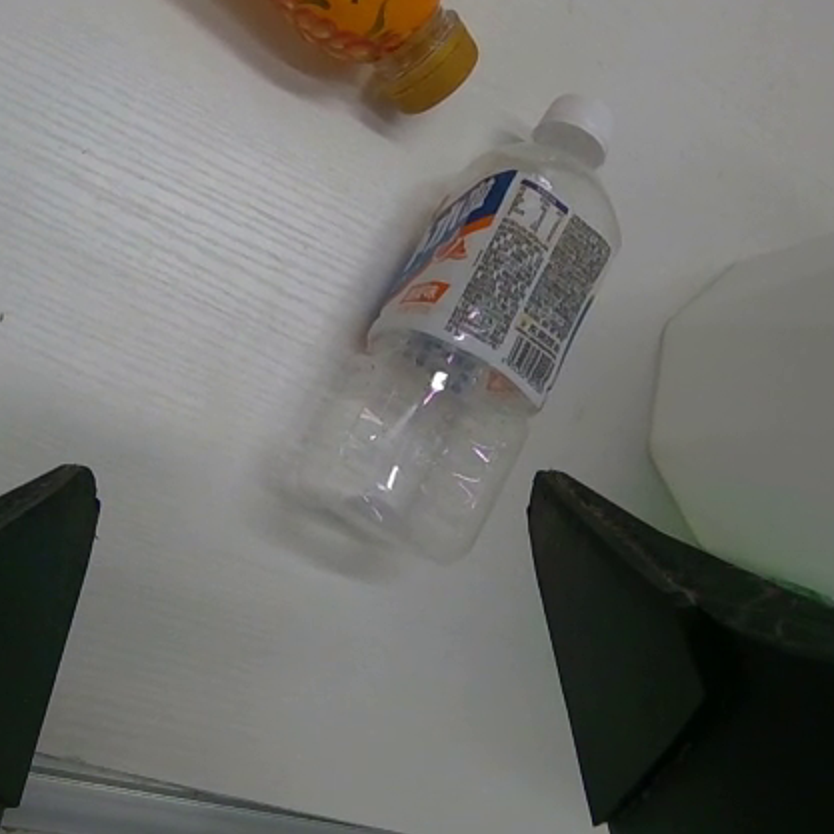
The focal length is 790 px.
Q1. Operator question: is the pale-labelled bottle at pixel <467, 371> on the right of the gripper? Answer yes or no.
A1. Yes

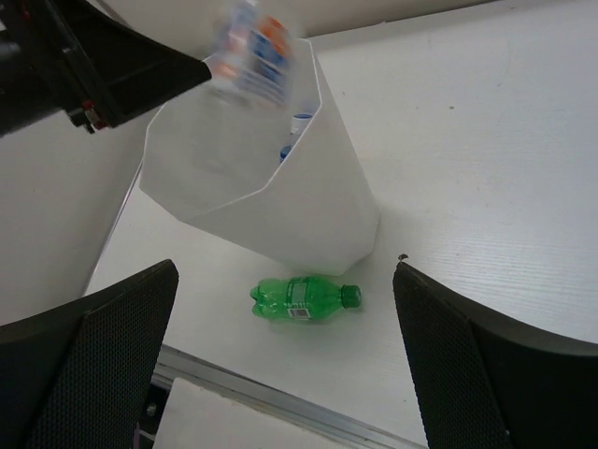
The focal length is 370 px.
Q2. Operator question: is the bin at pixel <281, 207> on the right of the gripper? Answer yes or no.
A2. No

